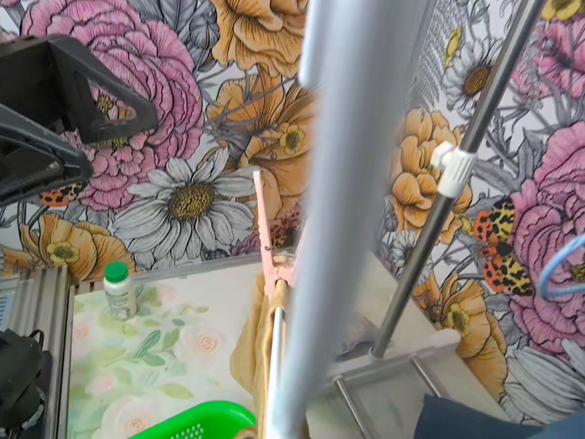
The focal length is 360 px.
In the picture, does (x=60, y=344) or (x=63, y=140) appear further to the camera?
(x=60, y=344)

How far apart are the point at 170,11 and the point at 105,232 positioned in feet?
1.359

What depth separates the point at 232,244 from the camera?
0.885m

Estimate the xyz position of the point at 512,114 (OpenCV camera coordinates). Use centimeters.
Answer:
(34.7, -15.2, 61.6)

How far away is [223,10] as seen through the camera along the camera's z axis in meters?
0.619

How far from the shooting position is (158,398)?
1.814 feet

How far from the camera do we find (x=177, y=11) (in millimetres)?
591

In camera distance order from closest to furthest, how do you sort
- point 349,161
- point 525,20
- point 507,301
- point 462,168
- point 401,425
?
point 349,161 → point 525,20 → point 462,168 → point 401,425 → point 507,301

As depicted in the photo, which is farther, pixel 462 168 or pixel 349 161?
pixel 462 168

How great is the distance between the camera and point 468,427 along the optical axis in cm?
56.9

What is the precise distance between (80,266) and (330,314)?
0.819 meters

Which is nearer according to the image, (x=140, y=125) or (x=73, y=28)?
(x=140, y=125)

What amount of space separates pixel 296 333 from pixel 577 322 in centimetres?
63.5

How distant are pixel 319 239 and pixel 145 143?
0.683 meters

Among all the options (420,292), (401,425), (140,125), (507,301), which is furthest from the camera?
(420,292)

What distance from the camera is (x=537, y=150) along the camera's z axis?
585 millimetres

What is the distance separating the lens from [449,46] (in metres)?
0.713

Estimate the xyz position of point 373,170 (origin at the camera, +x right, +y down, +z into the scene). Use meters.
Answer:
(0.014, -0.008, 0.066)

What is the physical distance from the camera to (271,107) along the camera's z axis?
2.449 ft

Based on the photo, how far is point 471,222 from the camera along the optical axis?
699mm

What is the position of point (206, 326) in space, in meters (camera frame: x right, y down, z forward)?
(-0.170, 0.196, 0.677)

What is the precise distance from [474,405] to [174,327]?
55.9 cm

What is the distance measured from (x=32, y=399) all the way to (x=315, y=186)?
59.2 cm
